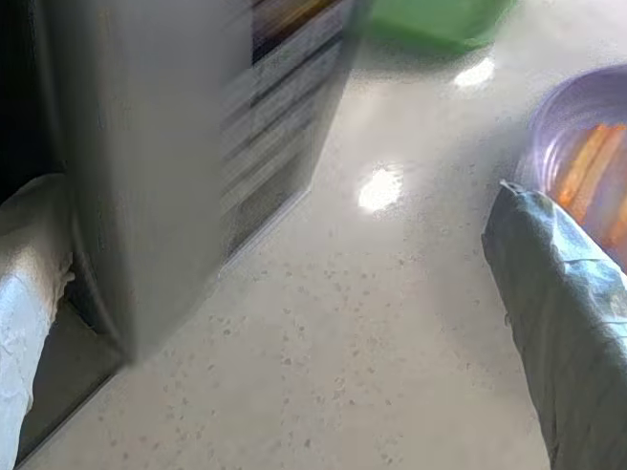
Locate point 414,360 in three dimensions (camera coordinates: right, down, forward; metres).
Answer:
(0.040, 0.052, 0.263)

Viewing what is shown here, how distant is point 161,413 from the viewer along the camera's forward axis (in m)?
0.229

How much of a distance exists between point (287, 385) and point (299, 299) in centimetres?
3.7

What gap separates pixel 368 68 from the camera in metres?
0.371

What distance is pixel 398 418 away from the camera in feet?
0.821

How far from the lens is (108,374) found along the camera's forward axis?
0.775 ft

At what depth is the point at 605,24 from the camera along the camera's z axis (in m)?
0.463

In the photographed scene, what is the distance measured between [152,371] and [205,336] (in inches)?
0.99

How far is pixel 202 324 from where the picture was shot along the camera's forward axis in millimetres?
249

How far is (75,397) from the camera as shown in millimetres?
230

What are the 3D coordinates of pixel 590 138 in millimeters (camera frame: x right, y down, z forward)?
(164, -59, 395)

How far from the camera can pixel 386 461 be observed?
0.241m

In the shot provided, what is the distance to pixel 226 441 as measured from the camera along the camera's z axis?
0.757 ft

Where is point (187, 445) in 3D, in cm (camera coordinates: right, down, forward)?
(-4.8, 7.9, 22.7)

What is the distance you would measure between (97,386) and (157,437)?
0.032 metres
